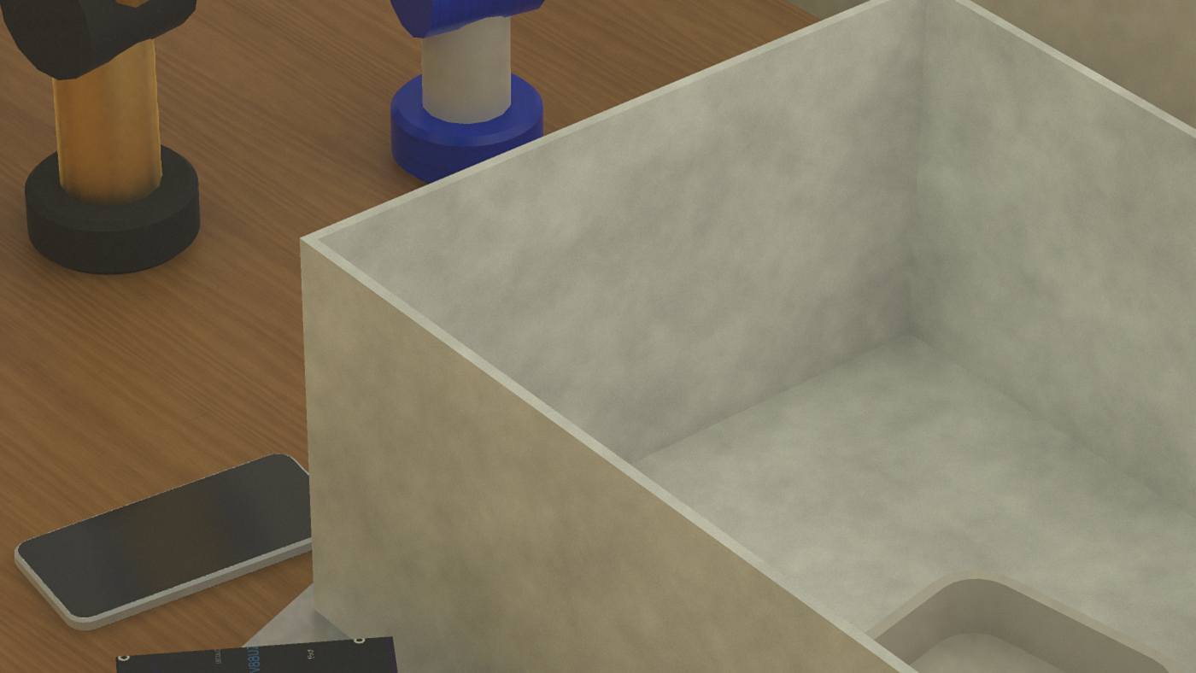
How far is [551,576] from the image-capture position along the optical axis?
6.669ft

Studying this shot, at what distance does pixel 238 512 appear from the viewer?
7.496 feet

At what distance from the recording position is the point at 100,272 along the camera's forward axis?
2477 millimetres

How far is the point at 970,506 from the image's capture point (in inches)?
90.46

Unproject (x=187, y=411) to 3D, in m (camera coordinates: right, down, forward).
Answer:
(-0.218, 0.040, 2.373)

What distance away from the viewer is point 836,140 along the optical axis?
2.317 meters

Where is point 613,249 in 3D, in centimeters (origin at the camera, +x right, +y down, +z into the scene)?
(0.8, -4.3, 224.4)

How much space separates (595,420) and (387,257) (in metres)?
0.199

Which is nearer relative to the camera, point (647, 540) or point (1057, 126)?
point (647, 540)

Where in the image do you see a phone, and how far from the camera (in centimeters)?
(172, 543), 226.2 centimeters

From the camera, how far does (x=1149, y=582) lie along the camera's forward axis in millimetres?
2246

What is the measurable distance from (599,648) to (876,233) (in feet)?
1.406

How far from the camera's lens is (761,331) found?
2.348 m

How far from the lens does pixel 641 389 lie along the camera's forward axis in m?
2.306

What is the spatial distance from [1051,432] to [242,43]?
609 mm

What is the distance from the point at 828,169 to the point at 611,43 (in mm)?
397

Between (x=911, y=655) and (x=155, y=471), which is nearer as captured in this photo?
(x=911, y=655)

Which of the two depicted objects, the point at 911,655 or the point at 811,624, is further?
the point at 911,655
